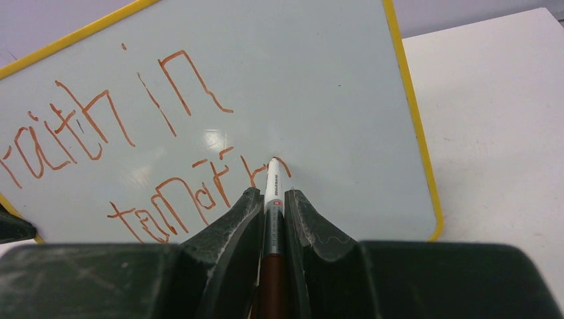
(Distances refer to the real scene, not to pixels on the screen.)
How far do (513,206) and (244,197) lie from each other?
0.299 m

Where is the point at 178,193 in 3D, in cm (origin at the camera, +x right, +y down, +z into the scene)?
(-8.7, 2.9, 24.8)

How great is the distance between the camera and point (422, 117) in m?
0.388

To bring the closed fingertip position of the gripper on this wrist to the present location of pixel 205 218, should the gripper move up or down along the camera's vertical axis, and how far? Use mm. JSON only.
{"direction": "down", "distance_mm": 36}

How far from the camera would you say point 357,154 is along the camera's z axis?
24.1 cm

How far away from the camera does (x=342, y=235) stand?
8.4 centimetres

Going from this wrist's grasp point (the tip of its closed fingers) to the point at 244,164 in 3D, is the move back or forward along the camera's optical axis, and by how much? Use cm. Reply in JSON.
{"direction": "forward", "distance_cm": 9.1}

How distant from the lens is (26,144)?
22.6 centimetres

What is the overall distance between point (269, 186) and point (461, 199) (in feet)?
0.856

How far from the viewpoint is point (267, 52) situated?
0.206 m

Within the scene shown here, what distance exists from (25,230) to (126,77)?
17.3cm

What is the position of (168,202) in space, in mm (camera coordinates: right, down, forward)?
(-97, 38, 251)

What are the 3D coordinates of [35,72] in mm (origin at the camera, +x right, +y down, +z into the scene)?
(-175, -62, 204)

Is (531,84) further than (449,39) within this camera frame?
No

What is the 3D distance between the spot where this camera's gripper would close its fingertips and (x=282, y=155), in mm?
92

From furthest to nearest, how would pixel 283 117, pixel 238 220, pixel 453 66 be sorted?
pixel 453 66, pixel 283 117, pixel 238 220

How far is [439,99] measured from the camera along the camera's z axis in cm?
39.5

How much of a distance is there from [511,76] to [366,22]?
305mm

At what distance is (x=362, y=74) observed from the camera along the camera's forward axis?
8.40 inches

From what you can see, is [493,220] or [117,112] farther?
[493,220]

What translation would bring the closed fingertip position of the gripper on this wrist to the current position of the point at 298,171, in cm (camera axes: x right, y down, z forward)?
(1.9, -0.8, 9.6)

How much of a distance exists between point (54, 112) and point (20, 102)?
24mm

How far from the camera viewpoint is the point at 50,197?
0.246 m

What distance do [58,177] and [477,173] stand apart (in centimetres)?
41.3

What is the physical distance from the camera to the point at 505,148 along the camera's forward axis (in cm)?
32.4

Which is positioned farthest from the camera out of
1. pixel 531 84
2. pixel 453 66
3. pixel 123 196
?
pixel 453 66
